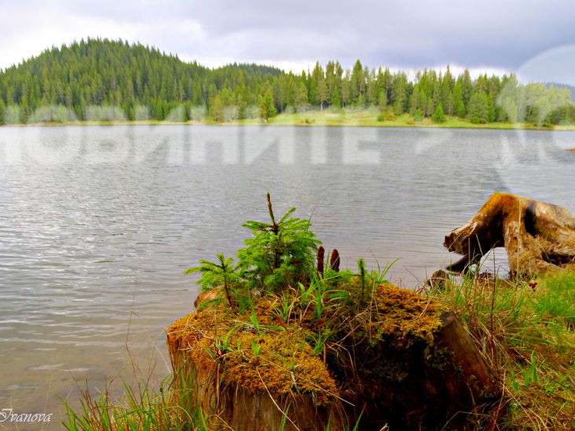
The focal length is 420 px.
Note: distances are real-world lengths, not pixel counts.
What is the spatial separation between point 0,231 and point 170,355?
14.0 meters

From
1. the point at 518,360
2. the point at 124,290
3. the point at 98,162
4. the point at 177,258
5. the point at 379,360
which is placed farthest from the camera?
the point at 98,162

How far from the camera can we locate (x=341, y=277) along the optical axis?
3.27 metres

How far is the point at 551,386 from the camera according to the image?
3.04m

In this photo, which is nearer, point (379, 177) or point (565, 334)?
point (565, 334)

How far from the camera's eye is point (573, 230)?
9181mm

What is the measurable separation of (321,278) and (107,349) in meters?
4.85

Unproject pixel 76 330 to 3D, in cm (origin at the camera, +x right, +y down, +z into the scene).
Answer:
(-354, 194, 748)

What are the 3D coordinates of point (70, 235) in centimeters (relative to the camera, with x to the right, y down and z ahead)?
(-673, 61, 1388)

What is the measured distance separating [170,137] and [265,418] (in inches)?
3111

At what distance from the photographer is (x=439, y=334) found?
280 cm

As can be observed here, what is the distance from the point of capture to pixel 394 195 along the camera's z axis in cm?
2081

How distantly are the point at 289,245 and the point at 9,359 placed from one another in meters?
5.53

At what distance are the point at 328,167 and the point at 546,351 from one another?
1168 inches

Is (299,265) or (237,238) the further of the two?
(237,238)

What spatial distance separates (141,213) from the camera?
17.2 metres

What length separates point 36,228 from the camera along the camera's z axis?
1482cm

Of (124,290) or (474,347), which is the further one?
(124,290)

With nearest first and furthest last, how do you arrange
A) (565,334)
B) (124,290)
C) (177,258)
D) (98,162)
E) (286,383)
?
(286,383)
(565,334)
(124,290)
(177,258)
(98,162)

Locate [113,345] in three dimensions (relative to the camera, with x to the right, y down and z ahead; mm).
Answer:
(-2717, 2048, 6943)

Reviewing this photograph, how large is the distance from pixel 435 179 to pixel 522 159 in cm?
2221

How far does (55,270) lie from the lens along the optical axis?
1058cm

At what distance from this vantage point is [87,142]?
210 feet
